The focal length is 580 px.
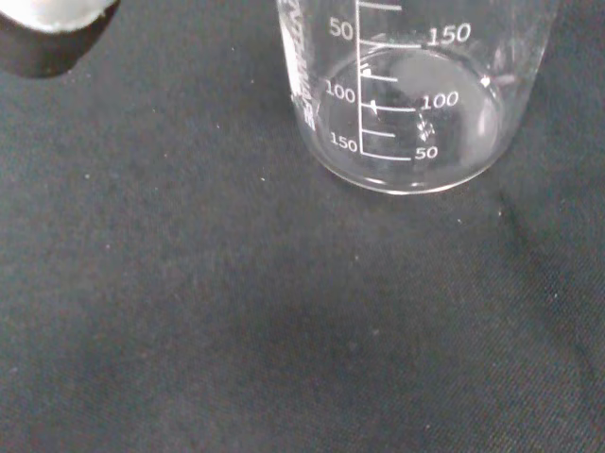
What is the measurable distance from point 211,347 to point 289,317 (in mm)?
20

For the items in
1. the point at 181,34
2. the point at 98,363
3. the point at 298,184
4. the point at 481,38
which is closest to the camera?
the point at 481,38

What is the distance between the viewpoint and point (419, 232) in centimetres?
14.9

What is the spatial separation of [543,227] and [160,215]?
0.331 feet

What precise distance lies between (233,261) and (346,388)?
0.144ft

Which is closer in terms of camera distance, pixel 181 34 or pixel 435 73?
pixel 435 73

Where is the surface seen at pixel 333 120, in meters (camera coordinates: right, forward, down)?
(0.007, 0.141, -0.026)

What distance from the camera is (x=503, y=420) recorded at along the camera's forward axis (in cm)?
12.3

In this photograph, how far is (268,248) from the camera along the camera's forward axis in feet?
0.495

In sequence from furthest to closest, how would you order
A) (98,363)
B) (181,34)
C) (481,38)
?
(181,34), (98,363), (481,38)

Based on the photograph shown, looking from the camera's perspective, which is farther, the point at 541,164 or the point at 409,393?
the point at 541,164

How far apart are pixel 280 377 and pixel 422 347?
0.109 feet

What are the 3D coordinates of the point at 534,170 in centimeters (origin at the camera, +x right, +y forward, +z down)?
(6.1, 15.5, -1.5)

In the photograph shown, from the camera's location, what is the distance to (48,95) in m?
0.189

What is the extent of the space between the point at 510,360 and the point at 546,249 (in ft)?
0.101

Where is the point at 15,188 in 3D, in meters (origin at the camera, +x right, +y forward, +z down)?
(-0.084, 0.170, -0.011)

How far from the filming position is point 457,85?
12.3 cm

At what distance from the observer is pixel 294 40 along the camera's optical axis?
0.428 feet

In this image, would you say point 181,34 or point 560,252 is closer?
point 560,252

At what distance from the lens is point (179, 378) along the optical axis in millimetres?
135

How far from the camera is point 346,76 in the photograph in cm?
12.6

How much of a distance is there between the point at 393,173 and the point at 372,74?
3.3cm

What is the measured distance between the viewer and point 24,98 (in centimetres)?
18.9
